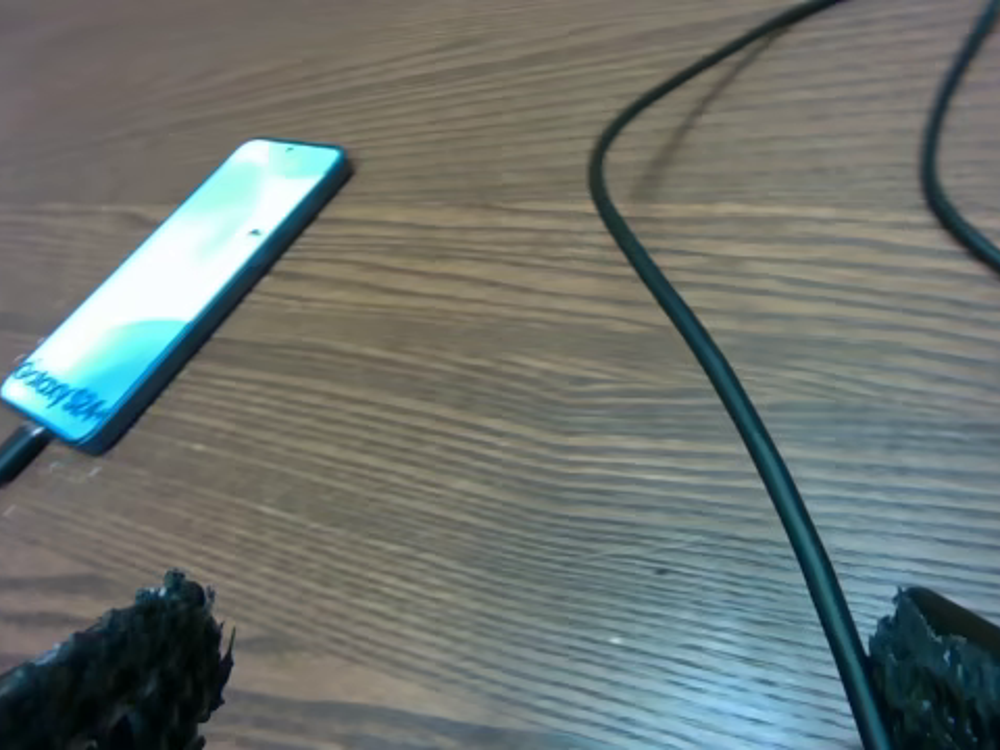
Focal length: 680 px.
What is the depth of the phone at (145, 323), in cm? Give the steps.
True size ≈ 15.5 cm
Edge pixels: (44, 425), (322, 147)
Size in the image = √((322 − 44)² + (425 − 147)²) = 393 px
Depth = focal length × true size ÷ size in the image = 680 × 15.5 ÷ 393 = 26.8 cm
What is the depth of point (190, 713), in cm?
8.5
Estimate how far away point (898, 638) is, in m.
0.093
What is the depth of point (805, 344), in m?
0.185
